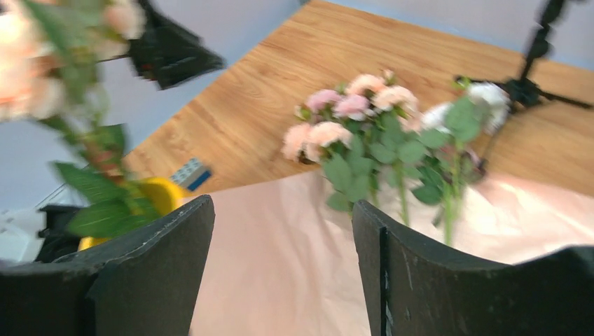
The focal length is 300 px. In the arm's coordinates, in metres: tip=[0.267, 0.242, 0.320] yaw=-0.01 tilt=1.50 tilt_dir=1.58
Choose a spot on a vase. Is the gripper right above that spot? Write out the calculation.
Vase: at (166, 194)
Where the gripper would land: (359, 310)
Error right in the image ≈ -0.108 m
Error up in the image ≈ 0.044 m
Image right, in the arm's axes = (cos(yaw), sin(yaw)) = (cos(-0.01), sin(-0.01)) = (1.000, -0.010)
Image up, in the arm's axes = (-sin(yaw), cos(yaw)) = (0.010, 1.000)
Move = error right · image right + error up · image up = -0.108 · (1.000, -0.010) + 0.044 · (0.010, 1.000) = (-0.108, 0.045) m
Goal = tip + move = (0.267, 0.242) + (-0.108, 0.045) = (0.159, 0.287) m
Length of the move = √((-0.108)² + 0.045²) = 0.117 m
Lined up (within 0.02 m)? 0.117 ≥ 0.02, so no
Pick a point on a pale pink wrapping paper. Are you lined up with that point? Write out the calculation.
Pale pink wrapping paper: at (267, 210)
Where the gripper would land: (359, 310)
Error right in the image ≈ -0.102 m
Error up in the image ≈ 0.118 m
Image right, in the arm's axes = (cos(yaw), sin(yaw)) = (cos(-0.01), sin(-0.01)) = (1.000, -0.010)
Image up, in the arm's axes = (-sin(yaw), cos(yaw)) = (0.010, 1.000)
Move = error right · image right + error up · image up = -0.102 · (1.000, -0.010) + 0.118 · (0.010, 1.000) = (-0.101, 0.119) m
Goal = tip + move = (0.267, 0.242) + (-0.101, 0.119) = (0.166, 0.361) m
Length of the move = √((-0.101)² + 0.119²) = 0.156 m
Lined up (within 0.02 m)? 0.156 ≥ 0.02, so no
